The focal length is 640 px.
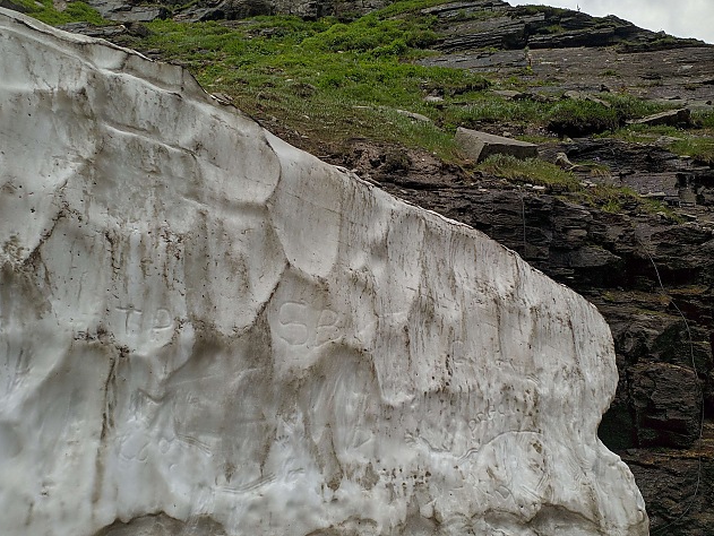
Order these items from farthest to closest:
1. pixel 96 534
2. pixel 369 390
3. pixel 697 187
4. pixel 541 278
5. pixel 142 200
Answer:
pixel 697 187
pixel 541 278
pixel 369 390
pixel 142 200
pixel 96 534

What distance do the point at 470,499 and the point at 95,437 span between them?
279 cm

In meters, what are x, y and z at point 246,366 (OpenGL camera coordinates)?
(-0.72, -0.64, -4.18)

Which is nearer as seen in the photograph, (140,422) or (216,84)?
(140,422)

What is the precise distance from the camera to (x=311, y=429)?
4.41 meters

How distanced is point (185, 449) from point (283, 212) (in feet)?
5.84

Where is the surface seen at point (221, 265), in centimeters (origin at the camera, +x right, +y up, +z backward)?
(-89, 2, -425)

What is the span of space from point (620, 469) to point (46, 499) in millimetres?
5040

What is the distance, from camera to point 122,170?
158 inches

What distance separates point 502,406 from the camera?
18.2ft

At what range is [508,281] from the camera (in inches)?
241

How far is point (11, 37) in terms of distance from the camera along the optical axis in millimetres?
3786

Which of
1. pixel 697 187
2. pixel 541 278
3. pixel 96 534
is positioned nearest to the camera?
pixel 96 534

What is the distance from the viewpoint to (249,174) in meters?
4.60

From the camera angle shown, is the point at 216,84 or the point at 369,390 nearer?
the point at 369,390

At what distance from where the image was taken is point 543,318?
6224 millimetres

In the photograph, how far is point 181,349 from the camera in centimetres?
393

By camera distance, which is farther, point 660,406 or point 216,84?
point 216,84

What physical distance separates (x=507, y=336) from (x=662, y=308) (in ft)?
9.51

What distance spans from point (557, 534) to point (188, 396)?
3378mm

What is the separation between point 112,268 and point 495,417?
10.9 feet

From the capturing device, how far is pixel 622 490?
597 cm

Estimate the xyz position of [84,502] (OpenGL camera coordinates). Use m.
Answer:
(-1.42, -1.22, -3.40)
